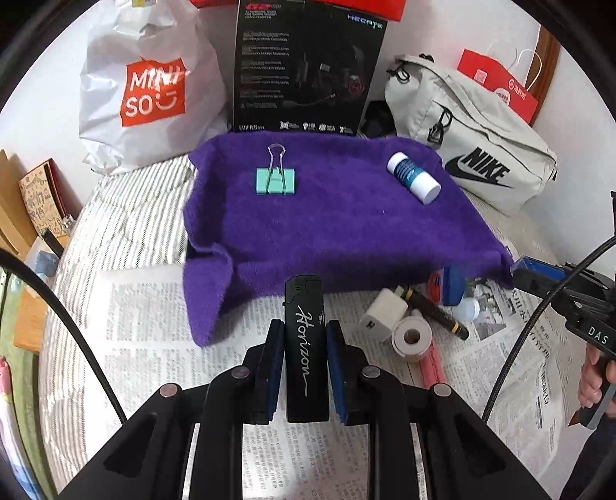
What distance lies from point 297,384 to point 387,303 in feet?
0.319

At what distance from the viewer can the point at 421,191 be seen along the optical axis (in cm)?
26.6

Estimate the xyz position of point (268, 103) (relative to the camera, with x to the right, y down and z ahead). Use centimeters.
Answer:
(-5.4, -24.7, 29.2)

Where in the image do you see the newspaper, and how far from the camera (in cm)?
[154,331], 15.5 cm

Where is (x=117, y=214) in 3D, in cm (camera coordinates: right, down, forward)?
(-22.9, -6.5, 21.7)

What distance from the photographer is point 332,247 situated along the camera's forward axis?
218 mm

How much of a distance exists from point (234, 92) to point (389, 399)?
14.93 inches

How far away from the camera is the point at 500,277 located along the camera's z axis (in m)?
0.222

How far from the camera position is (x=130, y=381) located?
12.8 centimetres

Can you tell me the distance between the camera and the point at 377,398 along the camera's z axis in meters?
0.062

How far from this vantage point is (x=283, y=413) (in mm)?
139

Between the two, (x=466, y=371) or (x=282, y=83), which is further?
(x=282, y=83)

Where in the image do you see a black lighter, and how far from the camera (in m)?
[306,346], 0.112 m

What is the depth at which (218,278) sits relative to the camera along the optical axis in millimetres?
147

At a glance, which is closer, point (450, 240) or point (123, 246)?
point (123, 246)

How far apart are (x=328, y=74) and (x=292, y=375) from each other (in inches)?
14.74

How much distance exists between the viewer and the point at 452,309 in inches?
7.93

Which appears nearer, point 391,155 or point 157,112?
point 157,112

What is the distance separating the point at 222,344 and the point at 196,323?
0.028 meters
